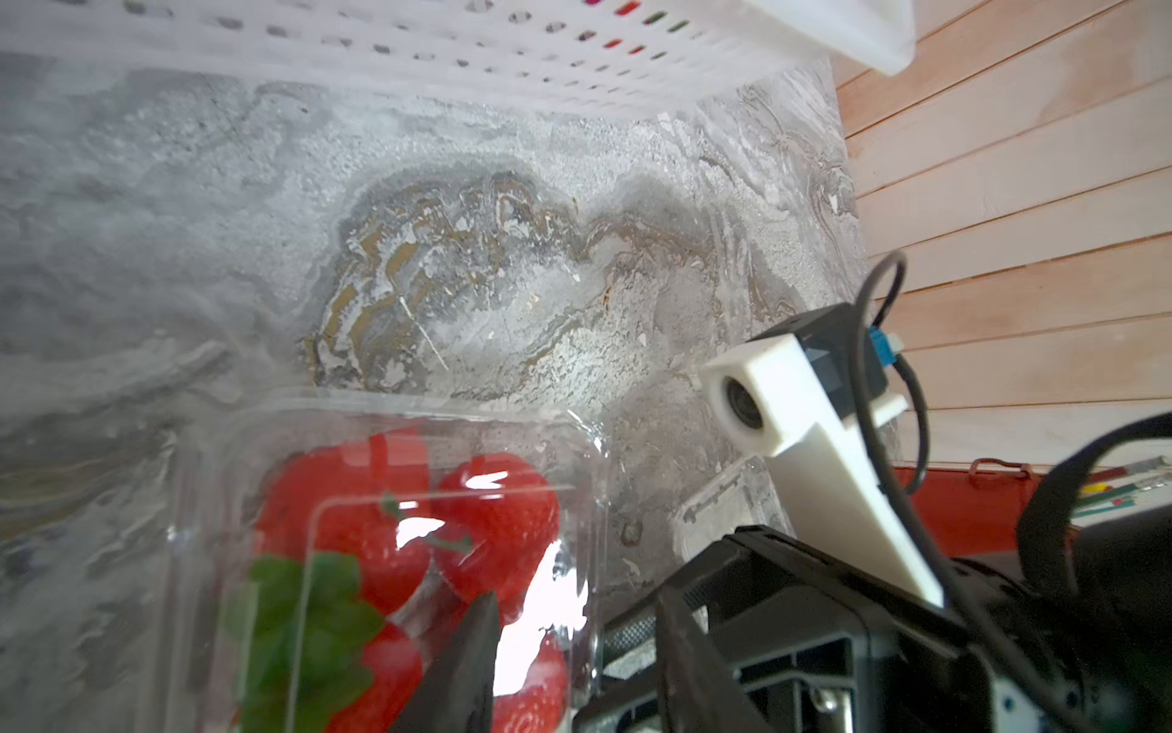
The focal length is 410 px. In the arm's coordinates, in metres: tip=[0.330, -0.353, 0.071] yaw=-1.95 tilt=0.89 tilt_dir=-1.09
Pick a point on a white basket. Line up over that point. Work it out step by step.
White basket: at (588, 57)
Where the gripper would land: (474, 559)
Gap right in the image ≈ 0.005 m
Gap up in the image ≈ 0.140 m
Image right, in the arm's axes = (cos(yaw), sin(yaw)) = (cos(-1.95), sin(-1.95)) = (-0.370, -0.929)
Image up, in the arm's axes = (-sin(yaw), cos(yaw)) = (0.929, -0.370)
Move = gap right × image right + gap up × image up = 0.005 × (-0.370, -0.929) + 0.140 × (0.929, -0.370) = (0.128, -0.056) m
Goal = tip + move = (0.330, -0.353) + (0.128, -0.056) = (0.458, -0.409) m
Distance to move = √(0.128² + (-0.056)²) = 0.140 m
Lined up before moving (within 0.02 m)? 0.140 ≥ 0.02, so no
